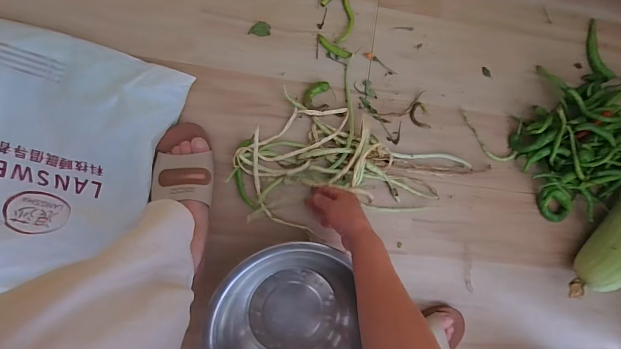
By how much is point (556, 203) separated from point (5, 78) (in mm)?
920

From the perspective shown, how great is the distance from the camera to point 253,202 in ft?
1.90

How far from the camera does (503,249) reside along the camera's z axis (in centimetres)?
64.7

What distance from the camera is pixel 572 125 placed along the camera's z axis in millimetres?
608

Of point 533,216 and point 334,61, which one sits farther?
point 533,216

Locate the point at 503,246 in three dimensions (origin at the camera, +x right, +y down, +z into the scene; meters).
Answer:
(0.366, 0.136, 0.646)

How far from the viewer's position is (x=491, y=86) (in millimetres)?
628

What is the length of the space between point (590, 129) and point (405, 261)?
398mm

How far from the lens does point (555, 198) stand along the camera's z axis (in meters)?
0.65

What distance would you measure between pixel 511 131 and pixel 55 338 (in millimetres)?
704

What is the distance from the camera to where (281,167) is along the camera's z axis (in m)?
0.59

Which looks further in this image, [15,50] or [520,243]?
[520,243]

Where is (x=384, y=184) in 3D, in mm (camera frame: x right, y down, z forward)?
(133, 19, 612)

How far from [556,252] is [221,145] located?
662 mm

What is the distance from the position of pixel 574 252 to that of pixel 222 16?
77.5 cm

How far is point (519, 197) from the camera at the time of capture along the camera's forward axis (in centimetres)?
64.0

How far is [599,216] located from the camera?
64.8 centimetres

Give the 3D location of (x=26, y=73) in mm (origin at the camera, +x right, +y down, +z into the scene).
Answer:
(-395, -141, 473)

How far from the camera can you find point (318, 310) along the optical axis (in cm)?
61.2

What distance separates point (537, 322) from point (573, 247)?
6.40 inches
